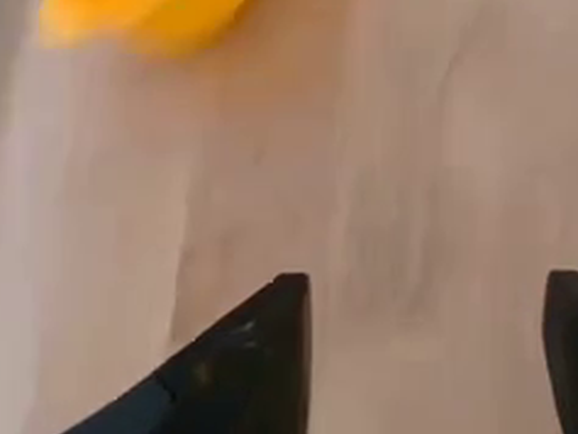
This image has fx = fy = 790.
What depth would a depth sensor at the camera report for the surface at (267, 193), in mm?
214
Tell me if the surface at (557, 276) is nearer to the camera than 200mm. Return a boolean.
true
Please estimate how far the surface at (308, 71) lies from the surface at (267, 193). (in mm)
36
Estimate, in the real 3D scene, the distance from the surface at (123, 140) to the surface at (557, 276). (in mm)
172
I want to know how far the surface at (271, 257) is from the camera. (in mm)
209
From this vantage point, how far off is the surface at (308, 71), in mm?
218
